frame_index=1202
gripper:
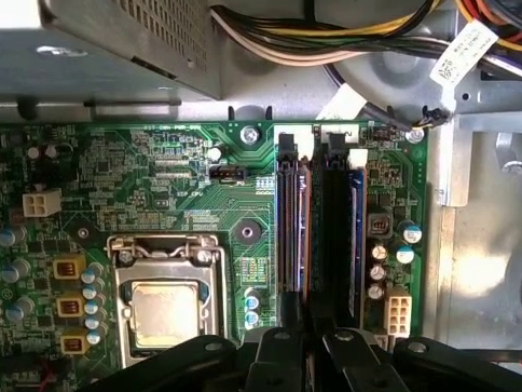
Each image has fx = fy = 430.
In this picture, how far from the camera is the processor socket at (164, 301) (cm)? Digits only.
19.6
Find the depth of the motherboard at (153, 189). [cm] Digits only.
19.2
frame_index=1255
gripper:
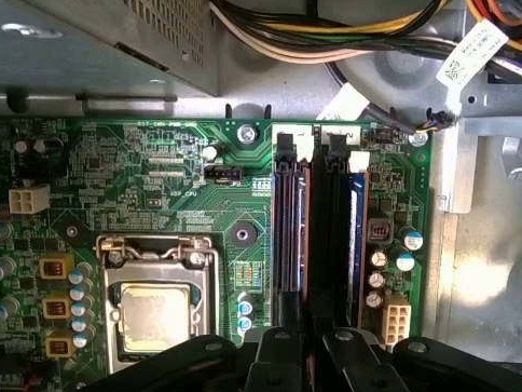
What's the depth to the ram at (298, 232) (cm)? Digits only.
17.3
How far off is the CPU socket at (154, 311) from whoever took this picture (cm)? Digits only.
18.9
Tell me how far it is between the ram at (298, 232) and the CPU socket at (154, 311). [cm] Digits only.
7.4
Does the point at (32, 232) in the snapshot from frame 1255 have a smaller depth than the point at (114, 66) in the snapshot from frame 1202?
No
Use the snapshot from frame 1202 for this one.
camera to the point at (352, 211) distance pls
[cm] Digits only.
16.9
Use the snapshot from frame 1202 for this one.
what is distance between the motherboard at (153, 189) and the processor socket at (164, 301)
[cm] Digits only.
5.2
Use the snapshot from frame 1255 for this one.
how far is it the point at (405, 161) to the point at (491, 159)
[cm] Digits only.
4.8
